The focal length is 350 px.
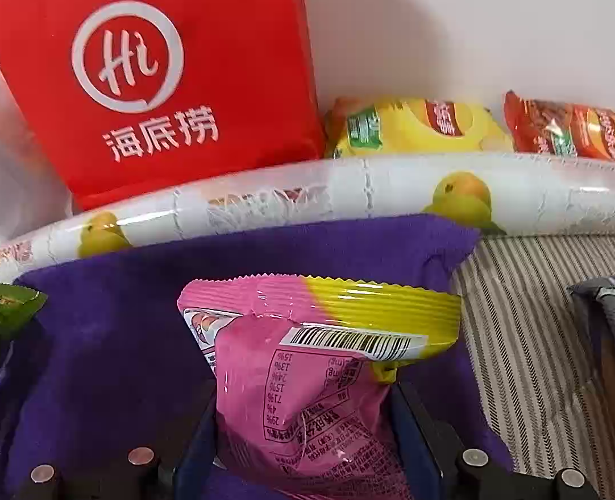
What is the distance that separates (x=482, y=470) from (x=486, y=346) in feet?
0.454

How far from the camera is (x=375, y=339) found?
89 mm

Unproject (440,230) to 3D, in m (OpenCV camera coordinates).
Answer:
(0.074, -0.013, 0.188)

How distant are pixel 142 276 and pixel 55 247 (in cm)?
8.7

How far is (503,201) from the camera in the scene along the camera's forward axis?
0.656ft

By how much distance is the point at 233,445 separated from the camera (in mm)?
87

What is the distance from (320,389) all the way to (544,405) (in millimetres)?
153

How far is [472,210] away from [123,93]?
0.795ft

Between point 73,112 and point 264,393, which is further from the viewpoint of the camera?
point 73,112

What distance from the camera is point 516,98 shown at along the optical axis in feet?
0.938

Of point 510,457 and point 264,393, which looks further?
point 510,457

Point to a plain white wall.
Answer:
[472, 15]

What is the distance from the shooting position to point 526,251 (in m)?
0.225

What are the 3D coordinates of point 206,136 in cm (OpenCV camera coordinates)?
(-7.0, -8.1, 23.0)

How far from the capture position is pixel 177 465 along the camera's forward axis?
6.3 centimetres

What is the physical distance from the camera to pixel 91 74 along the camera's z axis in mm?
186

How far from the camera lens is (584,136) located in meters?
0.248

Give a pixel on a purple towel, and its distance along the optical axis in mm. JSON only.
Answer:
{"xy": [120, 367], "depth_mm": 195}
